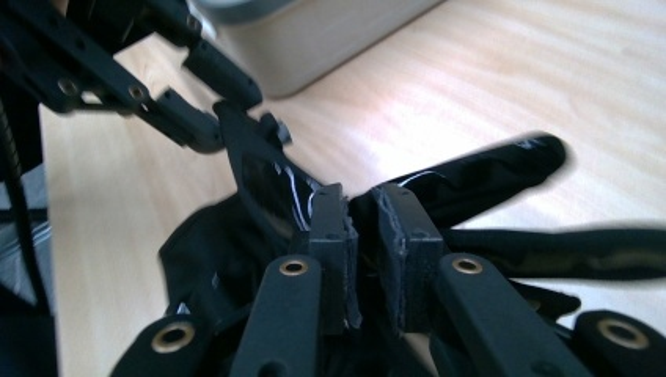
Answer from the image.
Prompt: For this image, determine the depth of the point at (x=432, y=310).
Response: 0.074 meters, roughly.

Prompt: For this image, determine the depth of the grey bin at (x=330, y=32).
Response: 0.278 meters, roughly.

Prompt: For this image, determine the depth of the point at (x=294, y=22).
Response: 0.254 meters, roughly.

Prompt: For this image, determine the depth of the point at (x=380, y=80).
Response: 0.277 meters, roughly.

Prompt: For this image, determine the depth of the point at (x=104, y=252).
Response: 0.240 meters, roughly.

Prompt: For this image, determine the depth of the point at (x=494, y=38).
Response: 0.278 meters, roughly.

